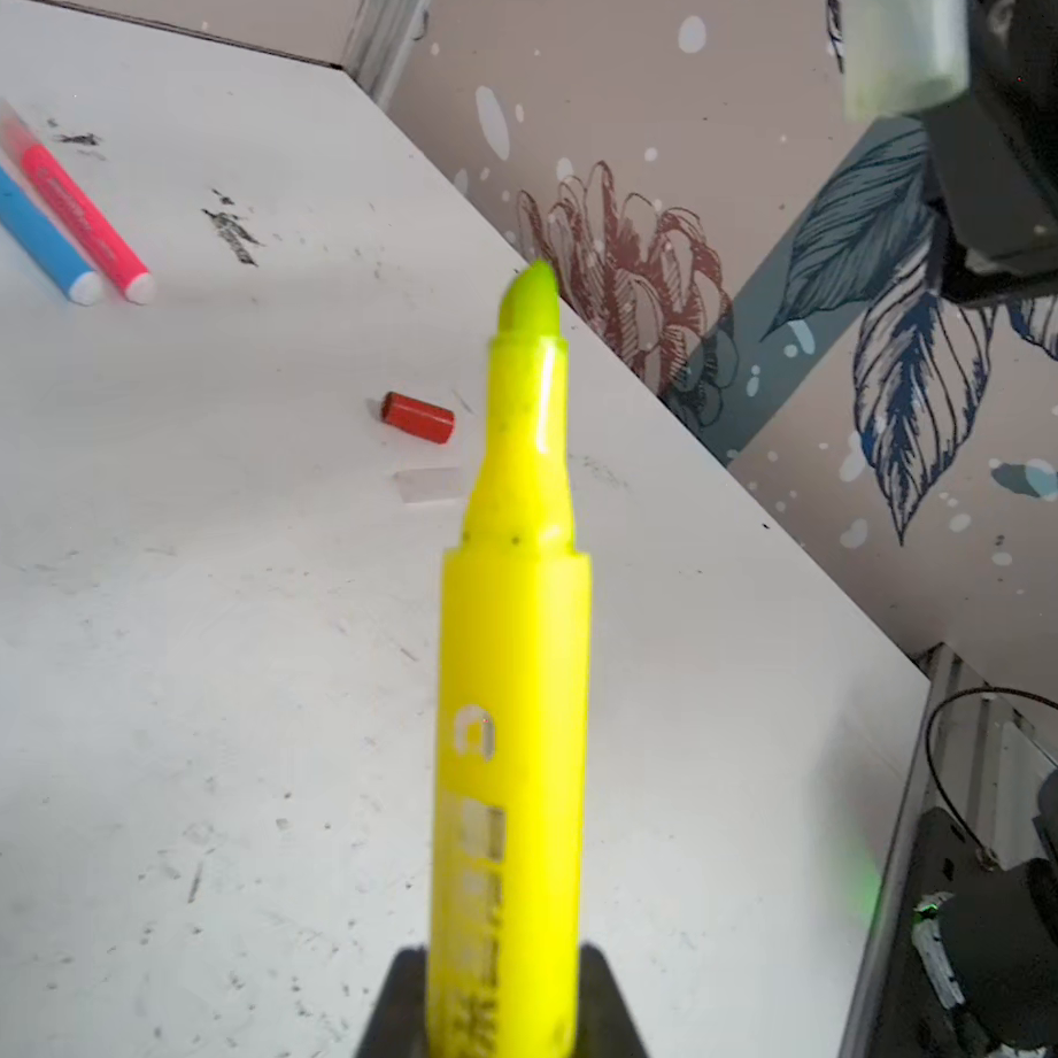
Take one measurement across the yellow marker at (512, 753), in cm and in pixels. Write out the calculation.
Physical size ≈ 1.4 cm
Edges: (437, 751), (584, 756)
Size in pixels = √((584 − 437)² + (756 − 751)²) = 147 px
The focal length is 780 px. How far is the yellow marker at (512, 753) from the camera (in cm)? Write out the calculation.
Depth = focal length × physical size / size in pixels = 780 × 1.4 / 147 = 7.4 cm
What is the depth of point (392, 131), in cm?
68.7
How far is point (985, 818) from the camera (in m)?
0.49
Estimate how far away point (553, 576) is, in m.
0.07
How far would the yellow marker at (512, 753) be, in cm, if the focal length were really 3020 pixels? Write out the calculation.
Depth = focal length × physical size / size in pixels = 3020 × 1.4 / 147 = 28.8 cm
